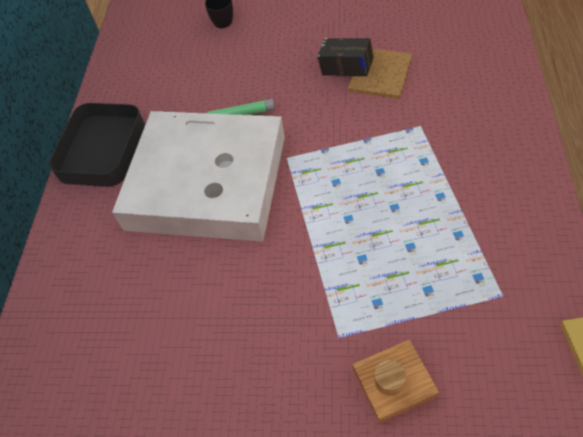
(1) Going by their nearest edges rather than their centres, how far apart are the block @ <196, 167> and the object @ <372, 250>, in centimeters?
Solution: 1.0 cm
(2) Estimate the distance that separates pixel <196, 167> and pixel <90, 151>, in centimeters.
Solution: 21.2 cm
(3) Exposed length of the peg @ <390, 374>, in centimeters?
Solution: 2.1 cm
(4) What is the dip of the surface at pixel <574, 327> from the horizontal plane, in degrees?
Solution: 0°
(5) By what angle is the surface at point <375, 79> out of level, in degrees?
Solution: 0°
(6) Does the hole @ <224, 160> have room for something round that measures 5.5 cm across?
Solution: no
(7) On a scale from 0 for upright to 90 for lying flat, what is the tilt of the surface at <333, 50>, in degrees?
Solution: 81°
